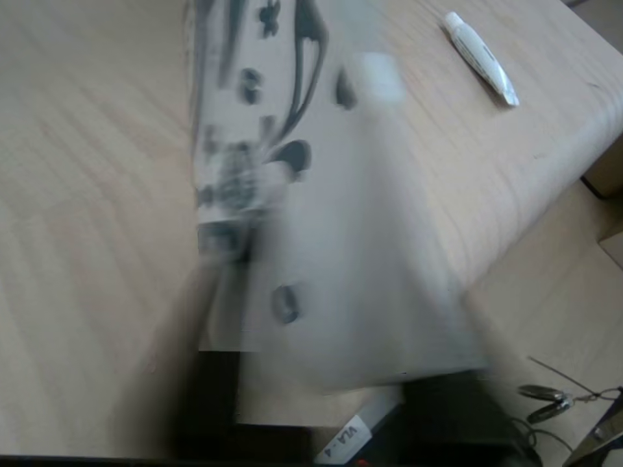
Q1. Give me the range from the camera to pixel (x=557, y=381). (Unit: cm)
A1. It's 112.5 centimeters away.

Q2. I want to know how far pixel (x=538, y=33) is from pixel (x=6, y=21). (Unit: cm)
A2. ~33.9 centimeters

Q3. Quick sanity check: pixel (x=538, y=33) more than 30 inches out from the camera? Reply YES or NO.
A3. NO

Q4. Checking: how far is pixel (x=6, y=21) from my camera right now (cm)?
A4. 17.1 centimeters or so.

